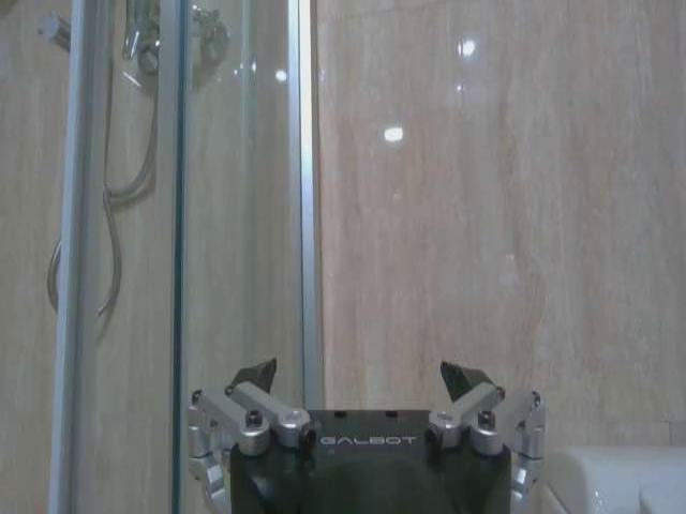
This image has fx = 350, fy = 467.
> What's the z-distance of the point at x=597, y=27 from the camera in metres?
0.627 m
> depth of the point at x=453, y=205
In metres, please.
0.671 m
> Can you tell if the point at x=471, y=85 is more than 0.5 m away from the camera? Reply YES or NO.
YES
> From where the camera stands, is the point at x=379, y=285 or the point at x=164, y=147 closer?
The point at x=164, y=147
